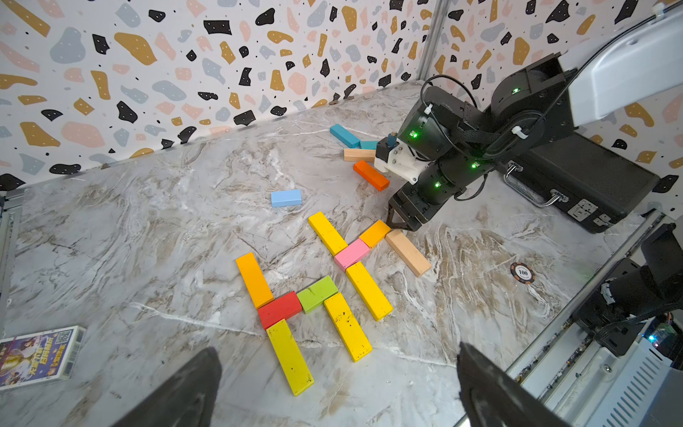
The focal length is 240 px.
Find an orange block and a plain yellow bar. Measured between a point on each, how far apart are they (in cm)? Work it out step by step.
Orange block: pixel (366, 171), depth ≈ 54.0 cm
Plain yellow bar: pixel (254, 280), depth ≈ 37.9 cm
Offset in the image plane ≈ 27.5 cm
Depth offset = 54.0 − 37.9 = 16.1 cm
Distance = √(offset in the image plane² + depth offset²) = √(27.5² + 16.1²) = 31.9 cm
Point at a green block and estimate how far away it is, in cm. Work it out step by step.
Pixel: (314, 295)
Opposite edges: (301, 304), (334, 284)
Apparent span = √((334 − 301)² + (304 − 284)²) = 39 px
Actual span ≈ 5.7 cm
Distance = focal length × actual span ÷ apparent span = 240 × 5.7 ÷ 39 = 35.1 cm
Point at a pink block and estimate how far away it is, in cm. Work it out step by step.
Pixel: (354, 252)
Opposite edges: (338, 265), (365, 244)
Apparent span = √((365 − 338)² + (265 − 244)²) = 34 px
Actual span ≈ 6.1 cm
Distance = focal length × actual span ÷ apparent span = 240 × 6.1 ÷ 34 = 43.1 cm
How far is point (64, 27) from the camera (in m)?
0.39
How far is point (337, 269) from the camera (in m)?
0.41
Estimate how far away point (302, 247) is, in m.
0.43
